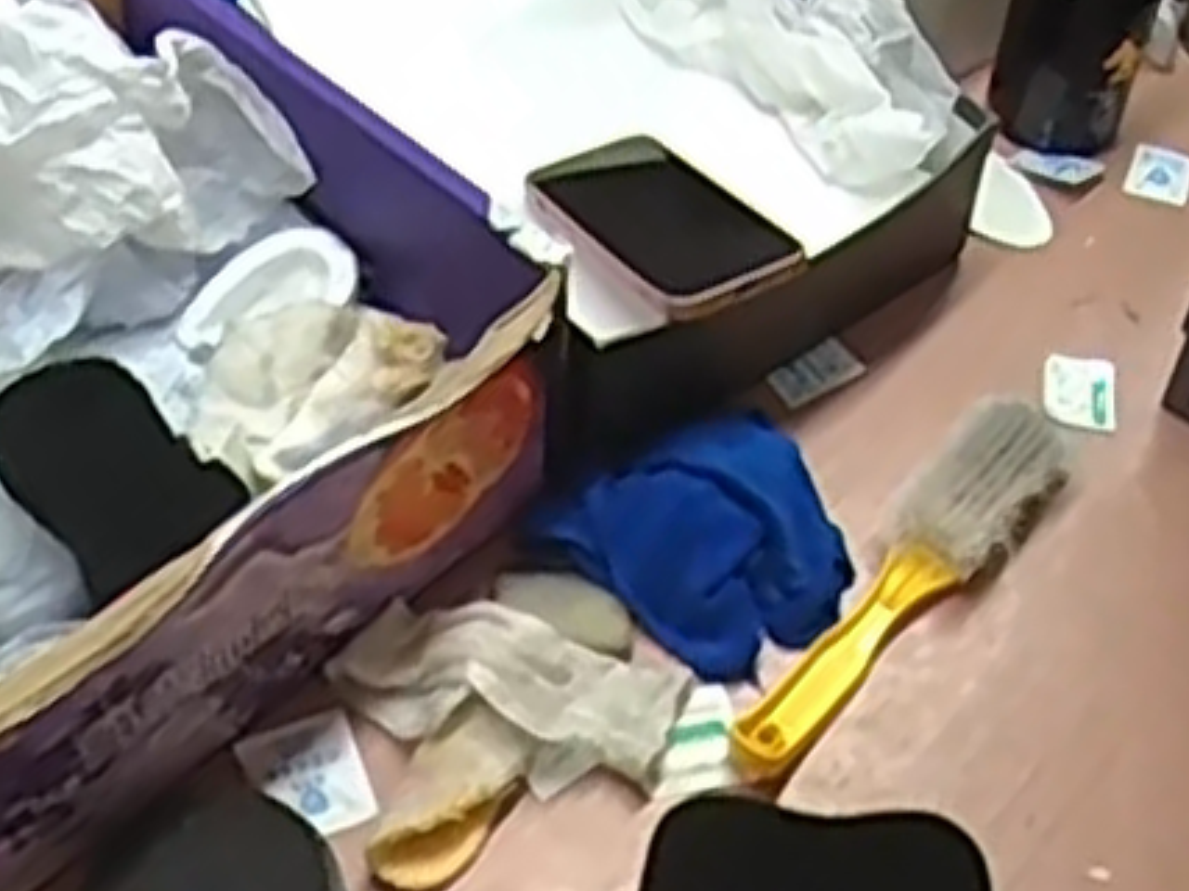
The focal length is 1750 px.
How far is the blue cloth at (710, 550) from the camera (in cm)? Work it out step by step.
Edge pixels: (535, 550), (774, 427)
Actual size across the line of sight ≈ 11.8 cm
Apparent size = √((774 - 535)² + (550 - 427)²) = 269 px
Distance from the camera = focal length · actual size / apparent size = 1750 · 11.8 / 269 = 76.8 cm
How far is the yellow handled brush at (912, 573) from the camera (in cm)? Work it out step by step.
Edge pixels: (1048, 418), (739, 776)
Actual size across the line of sight ≈ 20.5 cm
Apparent size = √((1048 - 739)² + (776 - 418)²) = 473 px
Distance from the camera = focal length · actual size / apparent size = 1750 · 20.5 / 473 = 75.8 cm
